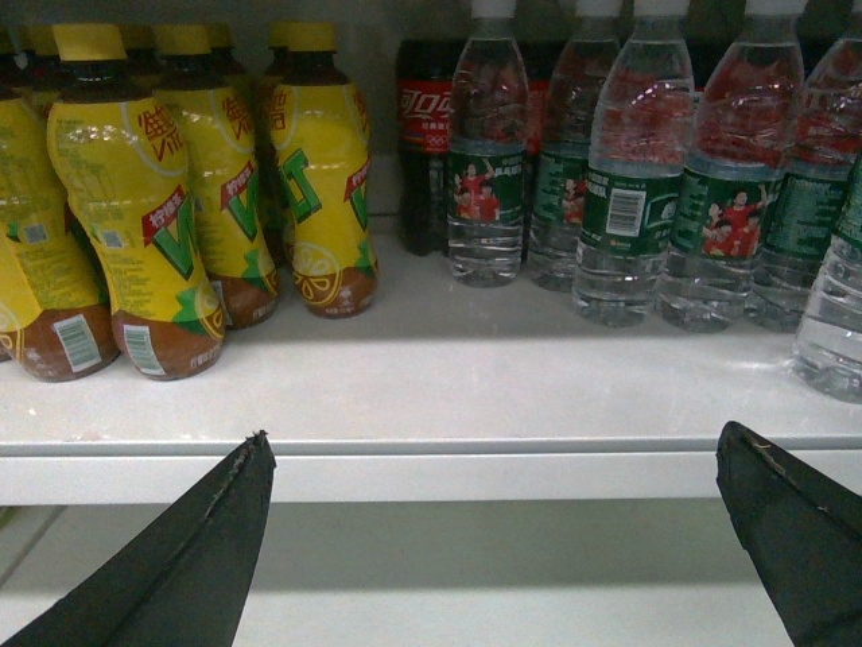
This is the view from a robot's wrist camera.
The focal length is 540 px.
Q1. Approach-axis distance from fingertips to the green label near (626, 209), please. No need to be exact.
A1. 28 centimetres.

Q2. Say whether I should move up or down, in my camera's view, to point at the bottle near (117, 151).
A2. Up.

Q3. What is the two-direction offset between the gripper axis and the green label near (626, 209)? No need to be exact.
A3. 12 centimetres to the right, then 4 centimetres down.

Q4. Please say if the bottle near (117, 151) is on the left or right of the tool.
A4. Left.

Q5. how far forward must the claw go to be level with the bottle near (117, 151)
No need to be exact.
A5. 21 centimetres.

